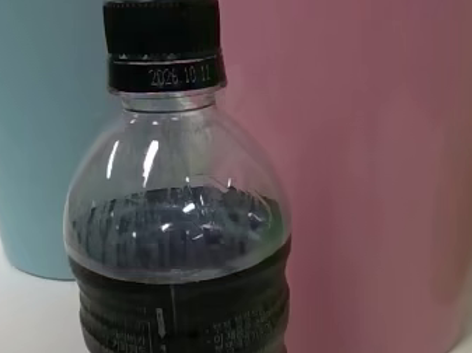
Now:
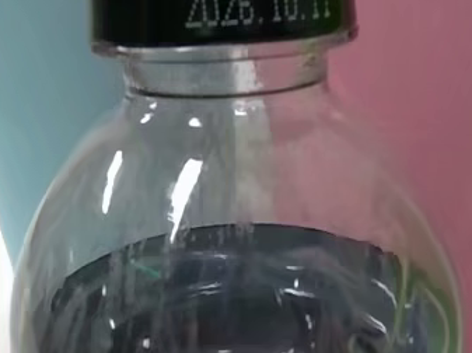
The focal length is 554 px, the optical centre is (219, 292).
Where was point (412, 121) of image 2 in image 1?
[292, 127]
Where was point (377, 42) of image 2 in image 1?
[268, 79]
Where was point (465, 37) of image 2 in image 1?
[318, 76]
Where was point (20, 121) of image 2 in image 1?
[18, 131]
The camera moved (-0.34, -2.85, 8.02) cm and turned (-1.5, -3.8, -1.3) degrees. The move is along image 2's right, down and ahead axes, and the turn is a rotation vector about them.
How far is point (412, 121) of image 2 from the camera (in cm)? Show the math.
Same point in image 1: (292, 127)
Lens distortion: small
Corrected for the turn = (292, 127) rotated by (1.5, 3.8, 1.3) degrees = (335, 111)
Shift in x = 335 − 412 = -77 px
Pixels from centre = 335 − 219 = 116 px
Depth = (focal length × move right − pixels from centre × move ahead) / shift = (554 × (-0.34) − 116 × 8.02) / (-77) = (-188.36 − 930.32) / (-77) = -1118.68 / (-77) = 14.5 cm
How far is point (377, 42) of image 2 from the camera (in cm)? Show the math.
Same point in image 1: (268, 79)
Lens distortion: small
Corrected for the turn = (268, 79) rotated by (1.5, 3.8, 1.3) degrees = (311, 62)
Shift in x = 311 − 377 = -66 px
Pixels from centre = 311 − 219 = 92 px
Depth = (focal length × move right − pixels from centre × move ahead) / shift = (554 × (-0.34) − 92 × 8.02) / (-66) = (-188.36 − 737.84) / (-66) = -926.2 / (-66) = 14.0 cm
